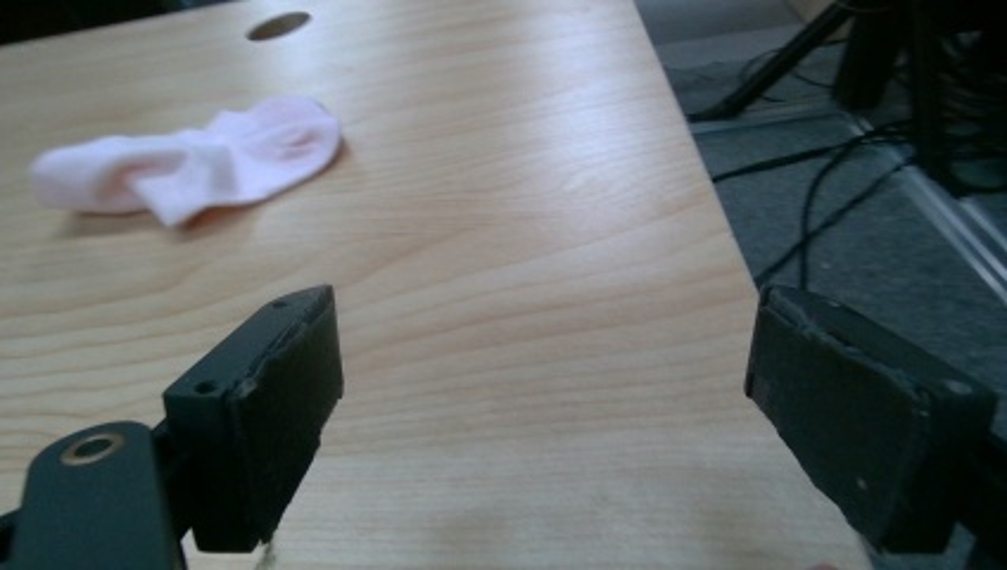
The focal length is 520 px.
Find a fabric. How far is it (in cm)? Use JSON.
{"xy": [179, 172], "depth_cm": 22.1}
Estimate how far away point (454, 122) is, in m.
0.24
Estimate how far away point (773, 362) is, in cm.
8.6
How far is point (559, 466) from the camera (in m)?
0.13
